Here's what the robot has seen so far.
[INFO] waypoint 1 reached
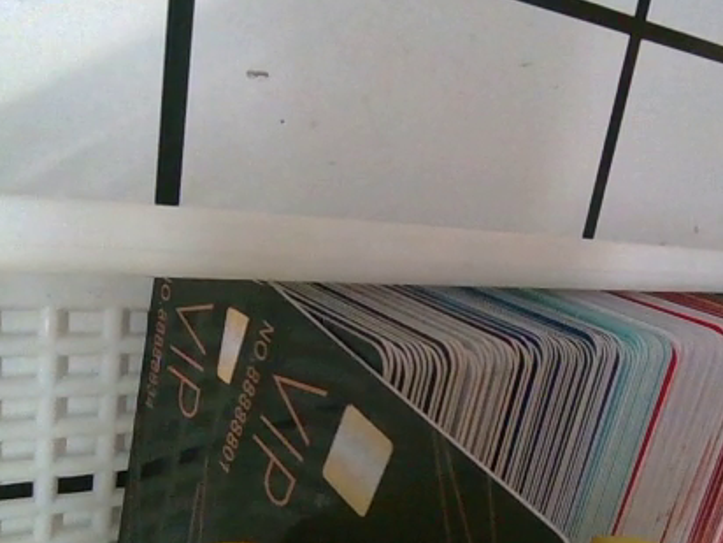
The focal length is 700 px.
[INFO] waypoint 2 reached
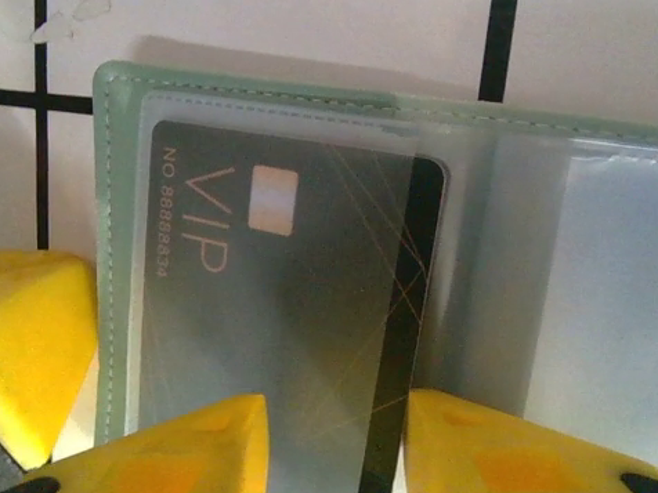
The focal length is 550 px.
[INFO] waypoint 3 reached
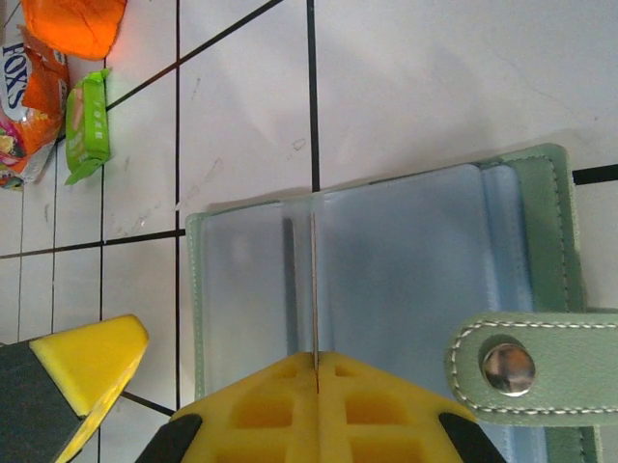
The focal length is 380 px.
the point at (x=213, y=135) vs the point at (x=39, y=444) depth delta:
6.0cm
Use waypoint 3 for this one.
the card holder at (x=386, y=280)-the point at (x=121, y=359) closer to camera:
the card holder at (x=386, y=280)
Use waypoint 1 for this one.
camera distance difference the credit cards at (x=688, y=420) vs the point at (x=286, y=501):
2.5cm
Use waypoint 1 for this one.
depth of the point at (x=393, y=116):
13.4cm
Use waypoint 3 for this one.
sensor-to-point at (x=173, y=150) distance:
22.0cm
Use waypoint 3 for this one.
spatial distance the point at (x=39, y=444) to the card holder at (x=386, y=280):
13.8cm
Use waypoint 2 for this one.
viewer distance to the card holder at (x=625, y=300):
7.5cm
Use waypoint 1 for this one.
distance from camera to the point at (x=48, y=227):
7.6cm
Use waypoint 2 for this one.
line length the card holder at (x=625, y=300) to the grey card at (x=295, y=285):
4.9cm
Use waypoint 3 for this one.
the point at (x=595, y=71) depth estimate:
9.6cm
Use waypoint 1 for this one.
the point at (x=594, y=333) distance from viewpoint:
9.7cm
